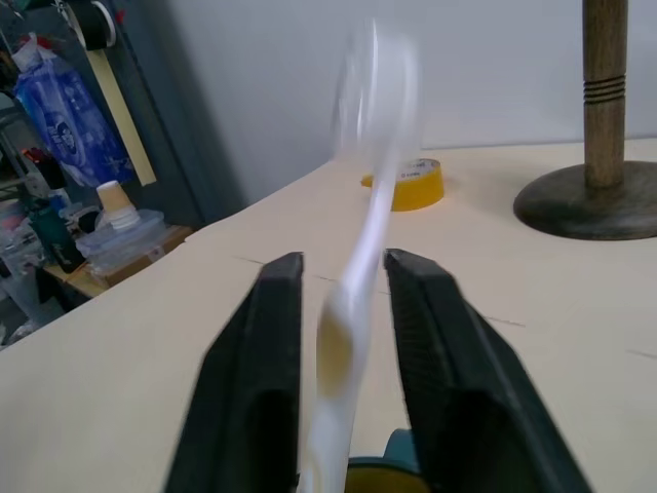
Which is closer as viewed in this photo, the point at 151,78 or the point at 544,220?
the point at 544,220

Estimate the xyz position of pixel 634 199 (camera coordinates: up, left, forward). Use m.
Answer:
(0.038, -0.262, 0.336)

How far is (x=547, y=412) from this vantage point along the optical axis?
0.198 ft

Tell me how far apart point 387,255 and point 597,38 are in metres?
0.317

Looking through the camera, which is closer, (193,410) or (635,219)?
(193,410)

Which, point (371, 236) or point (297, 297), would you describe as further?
point (371, 236)

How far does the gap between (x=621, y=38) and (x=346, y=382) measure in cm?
34.1

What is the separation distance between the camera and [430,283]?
7.5cm

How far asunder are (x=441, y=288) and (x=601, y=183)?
38.0 cm

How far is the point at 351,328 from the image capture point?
0.095 m

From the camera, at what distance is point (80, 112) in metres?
1.031

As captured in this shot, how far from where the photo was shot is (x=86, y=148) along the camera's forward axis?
105.4cm

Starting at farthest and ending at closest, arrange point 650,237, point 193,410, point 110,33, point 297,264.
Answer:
1. point 110,33
2. point 650,237
3. point 297,264
4. point 193,410

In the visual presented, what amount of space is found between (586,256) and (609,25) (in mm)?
168

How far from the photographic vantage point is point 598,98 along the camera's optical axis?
32.4 centimetres

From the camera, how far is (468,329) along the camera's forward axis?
6.6 centimetres

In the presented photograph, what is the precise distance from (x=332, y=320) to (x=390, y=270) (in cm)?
2.0

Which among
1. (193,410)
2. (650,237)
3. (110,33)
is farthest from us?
(110,33)

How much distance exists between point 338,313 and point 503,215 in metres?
0.361

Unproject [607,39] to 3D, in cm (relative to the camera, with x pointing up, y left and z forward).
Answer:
(15.1, -20.8, 29.3)

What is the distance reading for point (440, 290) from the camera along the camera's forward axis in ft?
0.242

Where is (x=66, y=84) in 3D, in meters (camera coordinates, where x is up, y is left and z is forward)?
(0.405, 0.647, 1.008)

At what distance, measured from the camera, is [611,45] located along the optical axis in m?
0.295
